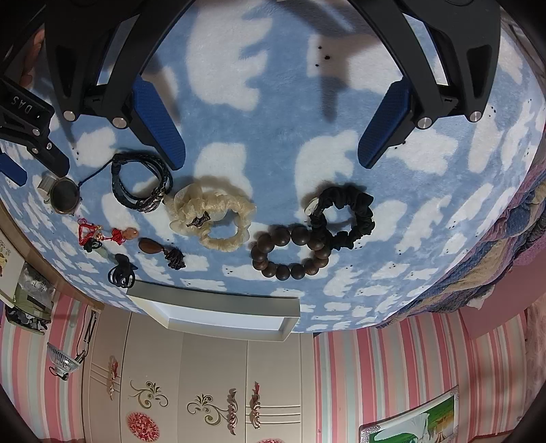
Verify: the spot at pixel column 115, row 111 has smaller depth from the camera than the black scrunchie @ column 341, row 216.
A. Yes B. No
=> A
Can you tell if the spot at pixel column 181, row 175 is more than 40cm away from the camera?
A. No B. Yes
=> A
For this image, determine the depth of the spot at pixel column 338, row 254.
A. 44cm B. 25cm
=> B
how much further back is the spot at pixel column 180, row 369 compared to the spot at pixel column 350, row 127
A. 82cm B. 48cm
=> A
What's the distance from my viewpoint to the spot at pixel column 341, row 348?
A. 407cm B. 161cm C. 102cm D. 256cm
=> B
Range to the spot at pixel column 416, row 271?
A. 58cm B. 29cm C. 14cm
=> B
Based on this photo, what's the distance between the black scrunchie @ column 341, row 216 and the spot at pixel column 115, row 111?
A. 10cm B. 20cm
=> B
